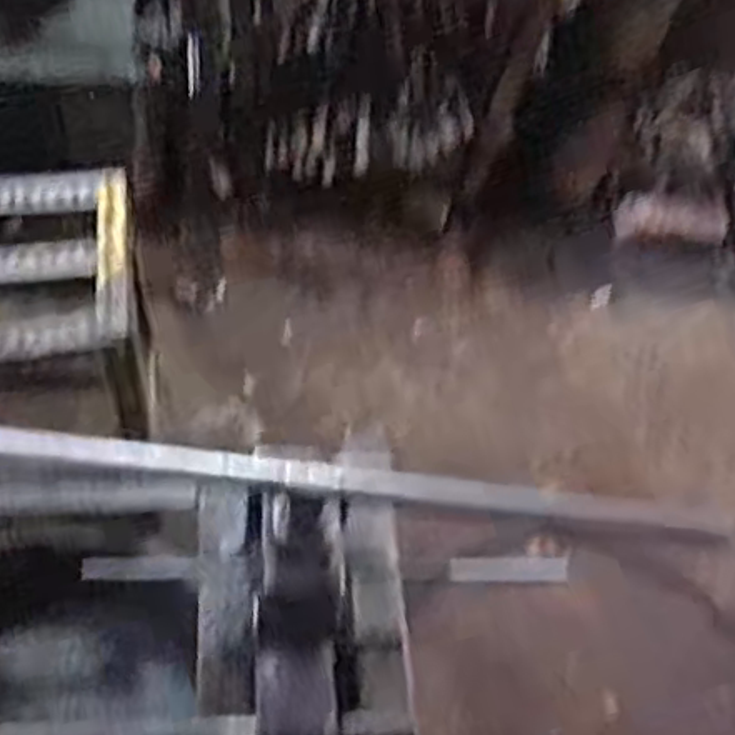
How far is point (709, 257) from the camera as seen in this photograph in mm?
1825

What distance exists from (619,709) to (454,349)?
64.7cm

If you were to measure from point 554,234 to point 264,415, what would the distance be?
0.63 m

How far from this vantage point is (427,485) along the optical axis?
1.846ft

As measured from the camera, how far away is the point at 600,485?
5.101 ft

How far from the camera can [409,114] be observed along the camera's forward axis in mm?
1578

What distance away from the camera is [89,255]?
1.06 meters

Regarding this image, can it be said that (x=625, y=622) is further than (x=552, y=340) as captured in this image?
No

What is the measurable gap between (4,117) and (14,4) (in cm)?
18.3

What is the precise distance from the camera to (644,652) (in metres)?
1.48

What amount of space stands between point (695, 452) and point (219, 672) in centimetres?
111.8

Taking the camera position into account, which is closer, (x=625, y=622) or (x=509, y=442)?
(x=625, y=622)

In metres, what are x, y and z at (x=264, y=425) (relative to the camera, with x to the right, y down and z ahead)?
(-0.184, 0.103, 1.658)

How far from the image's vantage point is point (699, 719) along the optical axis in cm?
147.4

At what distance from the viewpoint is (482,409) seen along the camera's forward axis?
1.71 meters

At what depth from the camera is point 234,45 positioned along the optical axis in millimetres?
1502

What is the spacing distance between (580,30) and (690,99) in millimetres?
278

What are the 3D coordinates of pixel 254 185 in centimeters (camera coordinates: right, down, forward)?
(-19.5, -30.9, 161.3)

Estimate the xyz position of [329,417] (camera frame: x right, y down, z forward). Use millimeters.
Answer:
(-71, 89, 1693)

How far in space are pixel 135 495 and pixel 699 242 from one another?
134.0 centimetres

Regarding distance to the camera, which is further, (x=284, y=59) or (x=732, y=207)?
(x=732, y=207)
